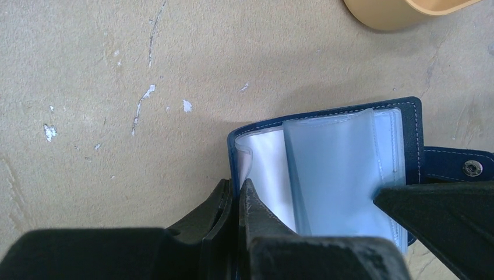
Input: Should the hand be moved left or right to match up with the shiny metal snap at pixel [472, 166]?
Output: right
